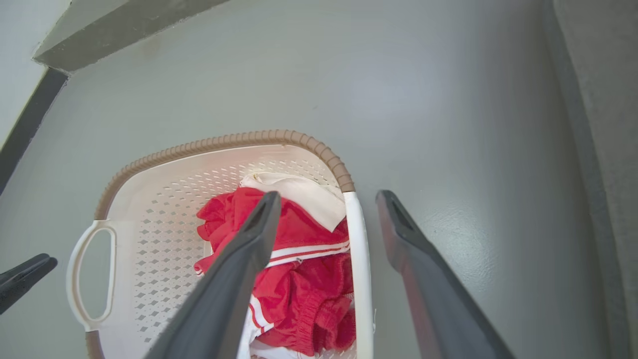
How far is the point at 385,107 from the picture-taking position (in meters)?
0.299

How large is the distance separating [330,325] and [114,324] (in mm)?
227

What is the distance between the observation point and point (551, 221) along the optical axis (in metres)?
0.219

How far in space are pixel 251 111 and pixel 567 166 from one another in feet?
1.250

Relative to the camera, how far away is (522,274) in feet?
0.723

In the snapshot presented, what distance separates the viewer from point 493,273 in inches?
9.02

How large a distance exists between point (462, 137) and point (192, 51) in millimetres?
479

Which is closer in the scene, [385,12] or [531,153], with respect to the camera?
[531,153]

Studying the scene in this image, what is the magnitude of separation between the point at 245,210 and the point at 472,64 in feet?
0.989

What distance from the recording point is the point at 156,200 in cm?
29.2

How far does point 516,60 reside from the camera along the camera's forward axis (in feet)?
0.839

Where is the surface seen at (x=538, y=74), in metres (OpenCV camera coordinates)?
(0.225, -0.109, 0.246)

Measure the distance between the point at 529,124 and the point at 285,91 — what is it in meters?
0.294

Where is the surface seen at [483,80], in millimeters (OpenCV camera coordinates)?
(178, -109, 264)

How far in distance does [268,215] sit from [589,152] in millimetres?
198

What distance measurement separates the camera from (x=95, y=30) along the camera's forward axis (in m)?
0.498

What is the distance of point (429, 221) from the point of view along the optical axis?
0.258m

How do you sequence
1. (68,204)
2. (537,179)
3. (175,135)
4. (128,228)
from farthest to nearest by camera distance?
(68,204) > (175,135) > (128,228) > (537,179)

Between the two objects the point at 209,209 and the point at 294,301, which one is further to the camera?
the point at 209,209

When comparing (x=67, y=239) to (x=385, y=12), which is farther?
(x=67, y=239)

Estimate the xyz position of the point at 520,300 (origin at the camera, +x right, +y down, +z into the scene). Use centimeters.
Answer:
(18.2, 11.1, 21.8)

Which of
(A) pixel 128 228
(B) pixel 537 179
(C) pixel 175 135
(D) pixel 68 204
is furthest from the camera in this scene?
(D) pixel 68 204

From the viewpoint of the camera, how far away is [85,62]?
0.589 meters
